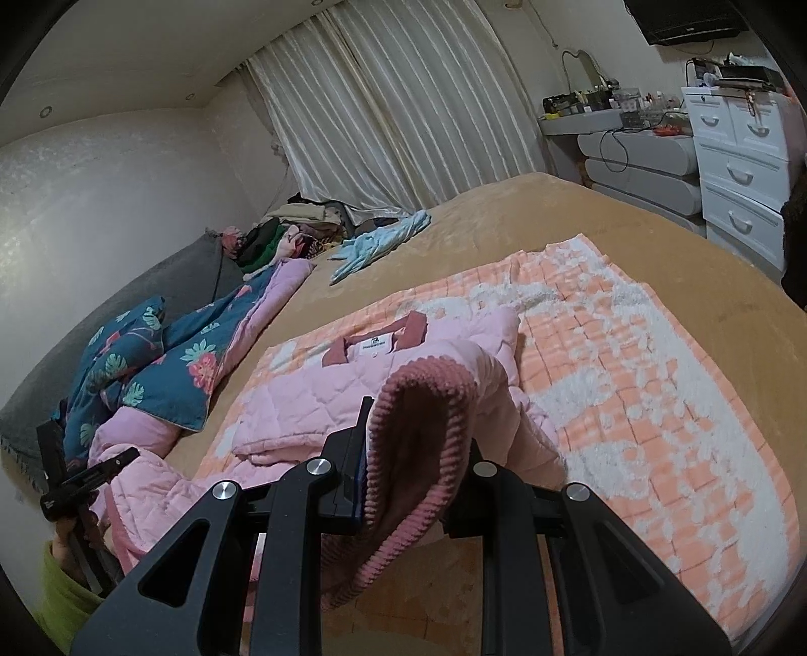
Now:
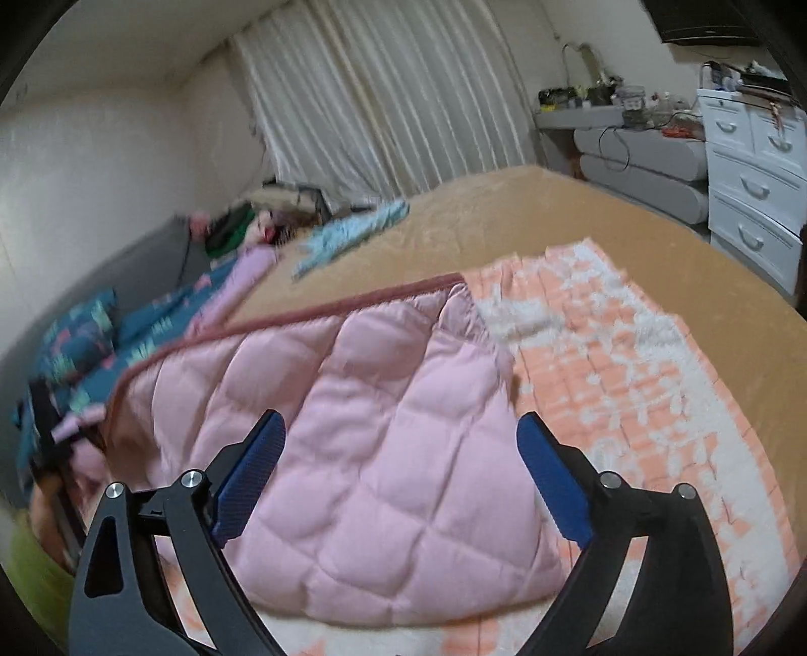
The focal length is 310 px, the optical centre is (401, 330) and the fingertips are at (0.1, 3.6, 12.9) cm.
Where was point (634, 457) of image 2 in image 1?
[609, 376]
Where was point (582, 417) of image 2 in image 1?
[570, 354]
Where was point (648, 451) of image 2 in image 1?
[620, 372]
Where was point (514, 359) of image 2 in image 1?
[520, 322]
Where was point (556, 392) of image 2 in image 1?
[551, 341]
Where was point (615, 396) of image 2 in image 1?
[595, 340]
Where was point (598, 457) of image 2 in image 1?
[582, 377]
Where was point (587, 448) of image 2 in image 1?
[573, 373]
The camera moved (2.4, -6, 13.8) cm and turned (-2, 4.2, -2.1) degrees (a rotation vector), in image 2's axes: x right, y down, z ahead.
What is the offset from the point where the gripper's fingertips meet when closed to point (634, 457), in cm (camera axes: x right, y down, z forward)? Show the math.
In image 1: (609, 376)
Lens distortion: too large to triangulate
Depth ≈ 20.1 cm
Right of the camera ≈ 20.9 cm
Down from the camera ≈ 11.4 cm
From the fingertips = (right, down, depth) - fingertips = (20.9, 11.4, 20.1) - (0.1, 3.6, 12.9) = (20.8, 7.8, 7.2) cm
Between the fingers? no
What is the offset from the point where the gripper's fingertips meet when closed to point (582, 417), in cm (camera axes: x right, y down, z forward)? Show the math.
In image 1: (570, 354)
Lens distortion: too large to triangulate
Depth ≈ 26.4 cm
Right of the camera ≈ 18.2 cm
Down from the camera ≈ 8.7 cm
From the fingertips = (right, down, depth) - fingertips = (18.2, 8.7, 26.4) - (0.1, 3.6, 12.9) = (18.1, 5.1, 13.5) cm
Between the fingers? no
